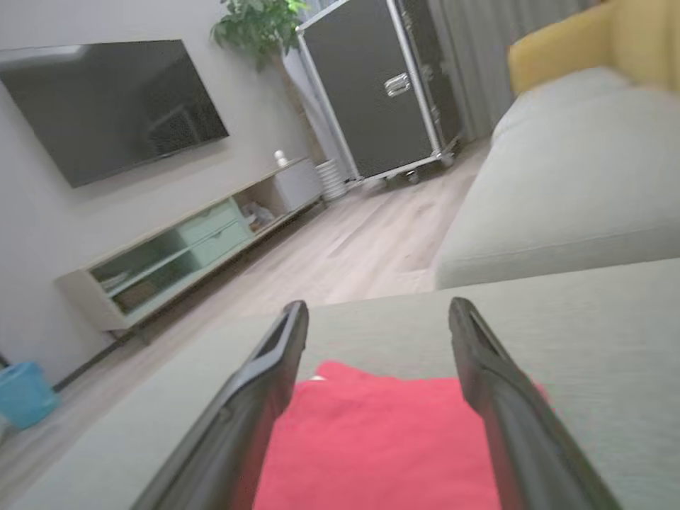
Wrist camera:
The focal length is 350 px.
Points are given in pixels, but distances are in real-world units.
the spot at pixel x=620, y=147 → the spot at pixel x=455, y=42 length: 307 cm
more distant of the spot at pixel x=513, y=30 / the spot at pixel x=409, y=431: The spot at pixel x=513, y=30
the spot at pixel x=234, y=155 depth: 301 cm
the spot at pixel x=620, y=147 camera depth: 63 cm
more remote of the spot at pixel x=129, y=450 and the spot at pixel x=123, y=210: The spot at pixel x=123, y=210
